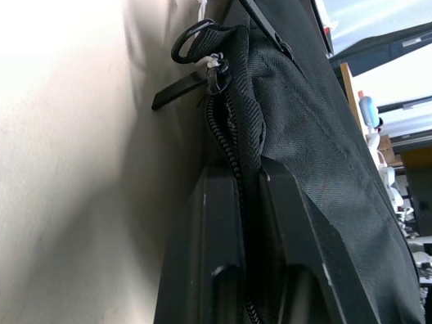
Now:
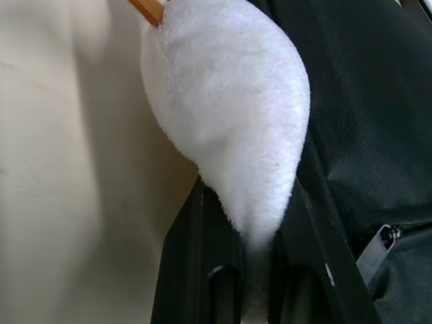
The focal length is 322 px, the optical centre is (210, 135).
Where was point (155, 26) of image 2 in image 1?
moved
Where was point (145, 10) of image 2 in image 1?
moved
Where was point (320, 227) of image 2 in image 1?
on the gripper
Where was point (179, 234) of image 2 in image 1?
on the gripper
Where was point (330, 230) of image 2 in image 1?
on the gripper
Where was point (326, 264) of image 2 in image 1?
on the gripper
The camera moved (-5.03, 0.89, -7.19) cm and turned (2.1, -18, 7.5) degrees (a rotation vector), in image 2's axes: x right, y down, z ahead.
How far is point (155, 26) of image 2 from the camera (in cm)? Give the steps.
Same point in image 1: it moved, so can't triangulate
Estimated depth ≈ 7.6 cm
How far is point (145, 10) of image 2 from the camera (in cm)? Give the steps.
Same point in image 1: it moved, so can't triangulate
Estimated depth ≈ 7.6 cm
